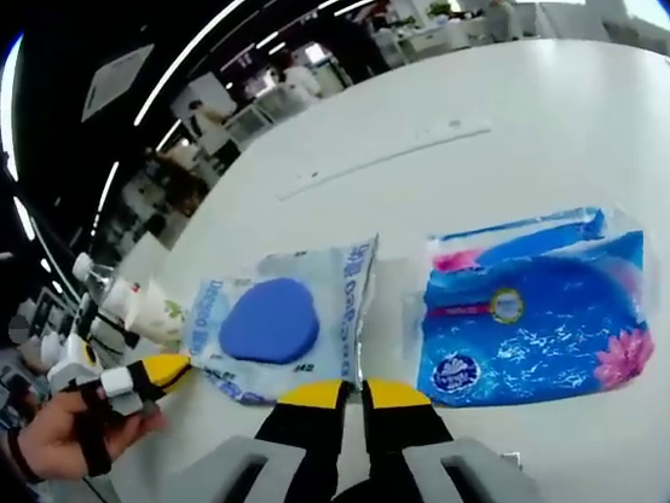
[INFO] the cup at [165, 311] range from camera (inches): 9
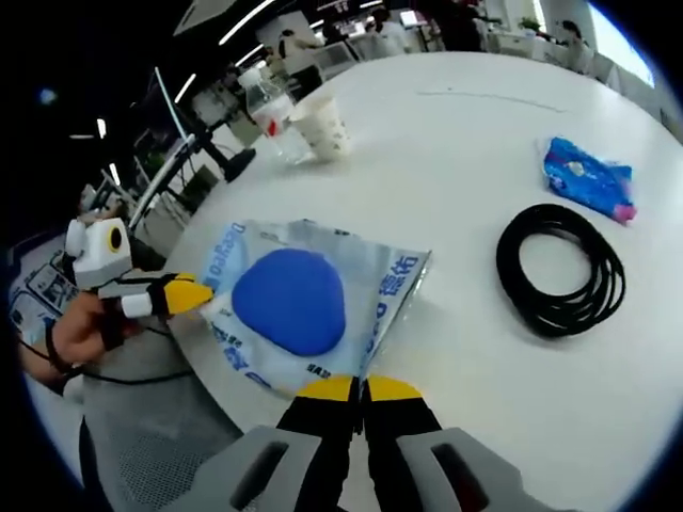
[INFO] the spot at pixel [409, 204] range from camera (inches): 8
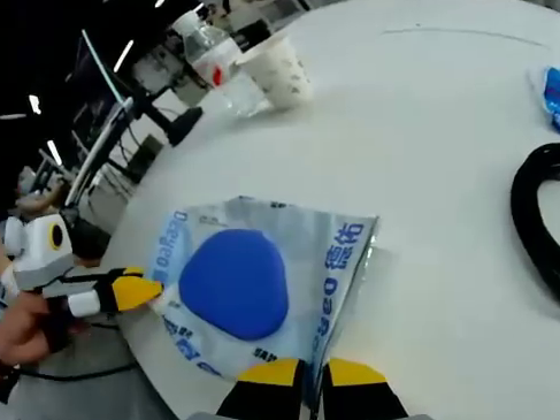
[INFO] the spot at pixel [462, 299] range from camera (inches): 3
